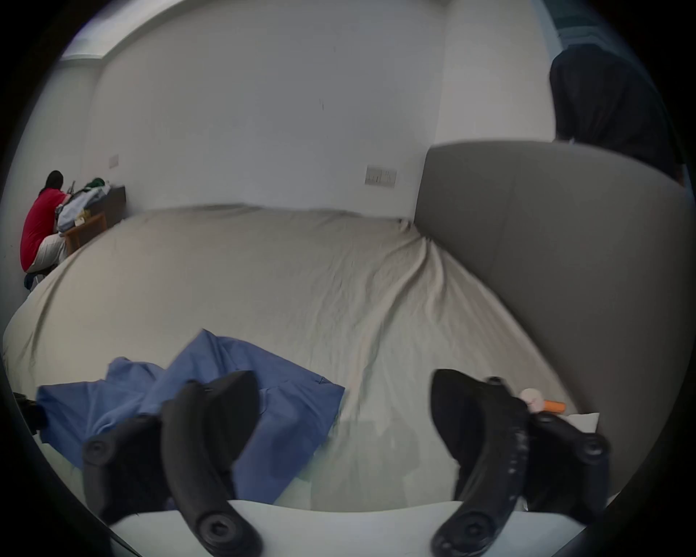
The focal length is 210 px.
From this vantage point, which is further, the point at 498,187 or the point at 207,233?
the point at 207,233

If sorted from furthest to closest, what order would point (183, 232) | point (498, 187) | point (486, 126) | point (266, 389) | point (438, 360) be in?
1. point (183, 232)
2. point (486, 126)
3. point (498, 187)
4. point (438, 360)
5. point (266, 389)

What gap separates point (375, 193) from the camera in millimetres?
1159

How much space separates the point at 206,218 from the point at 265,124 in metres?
0.63

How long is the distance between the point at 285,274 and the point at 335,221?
0.59m

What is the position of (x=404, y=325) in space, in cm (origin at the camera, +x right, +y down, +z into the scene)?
(11.5, 9.3, 40.2)

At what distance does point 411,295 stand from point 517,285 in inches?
11.90

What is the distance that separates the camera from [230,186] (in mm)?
1056

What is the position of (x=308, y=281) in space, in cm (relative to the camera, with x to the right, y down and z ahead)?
(-9.7, 0.6, 49.9)

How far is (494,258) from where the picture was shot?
0.53m

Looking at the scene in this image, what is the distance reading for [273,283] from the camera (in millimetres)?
469

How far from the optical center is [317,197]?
1.15 m

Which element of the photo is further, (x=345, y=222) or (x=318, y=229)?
(x=345, y=222)

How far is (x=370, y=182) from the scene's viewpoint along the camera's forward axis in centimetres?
112.4

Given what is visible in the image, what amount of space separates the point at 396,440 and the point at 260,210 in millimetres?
1190

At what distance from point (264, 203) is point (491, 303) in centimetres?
124.4

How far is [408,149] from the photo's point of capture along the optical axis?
102.4cm

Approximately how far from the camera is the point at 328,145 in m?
1.00

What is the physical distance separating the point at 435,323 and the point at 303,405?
0.32m

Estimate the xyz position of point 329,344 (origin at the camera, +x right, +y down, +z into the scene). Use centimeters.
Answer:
(-3.2, 11.1, 33.6)

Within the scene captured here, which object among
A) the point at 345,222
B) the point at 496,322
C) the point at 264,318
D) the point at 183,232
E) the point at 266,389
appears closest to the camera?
the point at 266,389

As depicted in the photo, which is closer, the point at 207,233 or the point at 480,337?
the point at 480,337

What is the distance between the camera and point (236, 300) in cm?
39.6
